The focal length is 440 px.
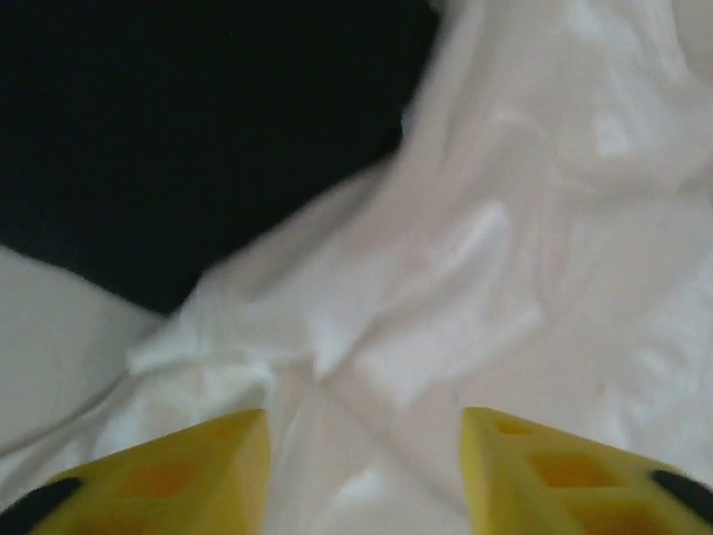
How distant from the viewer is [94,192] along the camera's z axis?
0.354 feet

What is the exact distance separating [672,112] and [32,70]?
31.6cm

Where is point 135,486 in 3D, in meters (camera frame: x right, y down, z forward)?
(-0.034, 0.034, 0.067)

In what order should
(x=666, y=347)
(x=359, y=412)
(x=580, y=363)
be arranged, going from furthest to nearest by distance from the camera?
(x=666, y=347)
(x=580, y=363)
(x=359, y=412)

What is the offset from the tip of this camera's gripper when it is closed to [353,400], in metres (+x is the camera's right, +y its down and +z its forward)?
(-0.003, 0.025, 0.102)

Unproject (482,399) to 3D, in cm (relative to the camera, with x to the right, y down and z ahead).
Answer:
(6.4, 6.8, 22.3)

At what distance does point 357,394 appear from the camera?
196 millimetres

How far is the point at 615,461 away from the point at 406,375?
0.140m

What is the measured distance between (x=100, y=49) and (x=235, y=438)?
93 mm

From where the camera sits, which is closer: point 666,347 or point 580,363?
point 580,363

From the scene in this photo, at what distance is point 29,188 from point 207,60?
5.4cm

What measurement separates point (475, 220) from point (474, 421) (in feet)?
0.475

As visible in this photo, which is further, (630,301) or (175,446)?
(630,301)

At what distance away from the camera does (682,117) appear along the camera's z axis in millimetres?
267

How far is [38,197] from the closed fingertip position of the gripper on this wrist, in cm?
9.7

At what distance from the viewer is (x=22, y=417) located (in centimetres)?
14.8

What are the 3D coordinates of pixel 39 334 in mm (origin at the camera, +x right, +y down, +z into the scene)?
(-109, 23, 148)

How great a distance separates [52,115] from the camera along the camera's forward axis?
10.1 centimetres

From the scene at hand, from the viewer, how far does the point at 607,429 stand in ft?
0.857

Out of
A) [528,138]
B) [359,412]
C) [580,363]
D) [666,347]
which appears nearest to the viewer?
[359,412]

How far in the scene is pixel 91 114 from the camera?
103 millimetres

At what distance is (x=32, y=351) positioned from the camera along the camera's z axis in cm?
14.8

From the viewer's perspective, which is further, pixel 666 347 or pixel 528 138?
pixel 666 347

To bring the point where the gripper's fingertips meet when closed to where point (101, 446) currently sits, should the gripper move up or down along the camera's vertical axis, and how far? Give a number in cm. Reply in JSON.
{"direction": "down", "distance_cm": 3.0}

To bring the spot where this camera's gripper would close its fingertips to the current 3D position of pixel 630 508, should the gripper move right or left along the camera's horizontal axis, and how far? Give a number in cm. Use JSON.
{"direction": "right", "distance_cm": 3.5}

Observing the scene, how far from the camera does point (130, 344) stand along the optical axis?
16.0 centimetres
